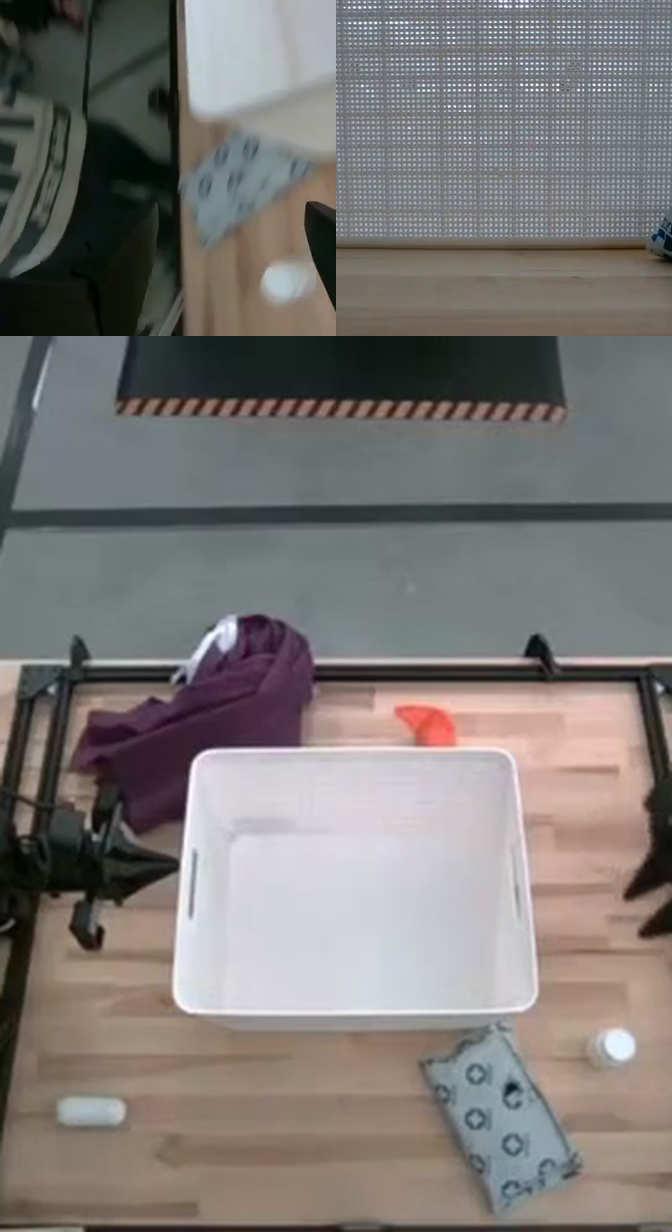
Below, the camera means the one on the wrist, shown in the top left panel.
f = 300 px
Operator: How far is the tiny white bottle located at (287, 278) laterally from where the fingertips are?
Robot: right by 85 mm
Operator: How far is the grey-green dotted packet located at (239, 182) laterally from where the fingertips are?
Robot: right by 31 mm
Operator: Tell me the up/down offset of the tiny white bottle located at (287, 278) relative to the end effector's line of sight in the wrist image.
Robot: down by 202 mm
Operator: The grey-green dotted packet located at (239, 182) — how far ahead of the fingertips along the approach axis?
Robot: 303 mm
